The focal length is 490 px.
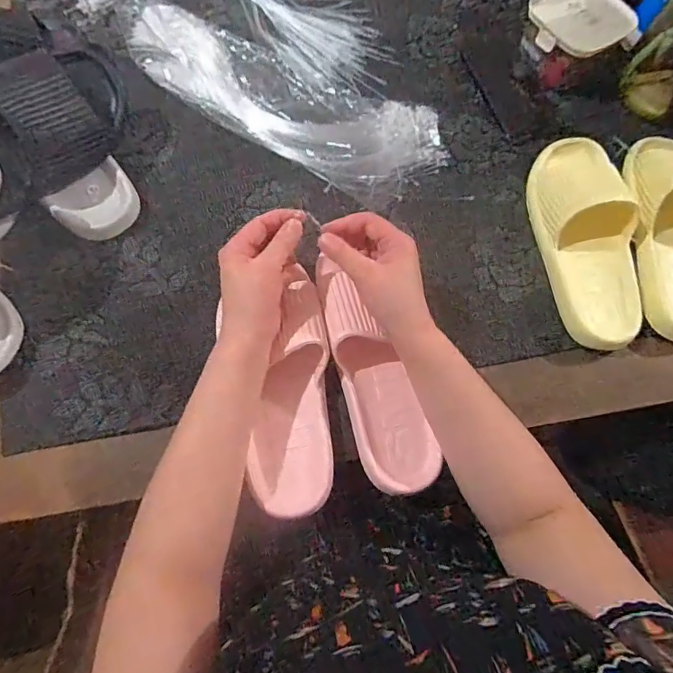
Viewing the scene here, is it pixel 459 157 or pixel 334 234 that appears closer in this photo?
pixel 334 234

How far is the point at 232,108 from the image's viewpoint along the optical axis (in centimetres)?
59.9

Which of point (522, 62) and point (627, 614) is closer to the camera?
point (627, 614)

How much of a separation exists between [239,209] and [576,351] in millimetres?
407

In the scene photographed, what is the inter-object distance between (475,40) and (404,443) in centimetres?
56.1

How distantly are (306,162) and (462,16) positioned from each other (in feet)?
1.083

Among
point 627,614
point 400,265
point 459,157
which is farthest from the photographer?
point 459,157

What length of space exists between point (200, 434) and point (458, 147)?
45.7 cm

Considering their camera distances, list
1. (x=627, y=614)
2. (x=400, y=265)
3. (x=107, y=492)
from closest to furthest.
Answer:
1. (x=627, y=614)
2. (x=400, y=265)
3. (x=107, y=492)

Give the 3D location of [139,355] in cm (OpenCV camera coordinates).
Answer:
(-20.6, 2.0, 51.6)

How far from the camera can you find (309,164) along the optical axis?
58.6 cm

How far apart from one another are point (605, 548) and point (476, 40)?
64.0 cm

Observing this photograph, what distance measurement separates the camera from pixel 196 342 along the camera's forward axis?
0.532m

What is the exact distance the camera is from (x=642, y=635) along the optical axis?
298 millimetres

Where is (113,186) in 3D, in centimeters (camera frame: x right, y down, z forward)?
(-25.2, -17.0, 56.0)

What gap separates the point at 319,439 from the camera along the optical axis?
47.2cm

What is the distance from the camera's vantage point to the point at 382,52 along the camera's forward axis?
0.654m

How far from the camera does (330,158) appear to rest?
586mm

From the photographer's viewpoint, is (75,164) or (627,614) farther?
(75,164)

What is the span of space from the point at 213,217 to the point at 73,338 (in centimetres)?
20.1

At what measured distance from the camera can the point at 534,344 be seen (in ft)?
1.733

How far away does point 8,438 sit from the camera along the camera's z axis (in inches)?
19.26

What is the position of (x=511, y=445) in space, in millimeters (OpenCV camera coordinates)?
(155, 96, 437)
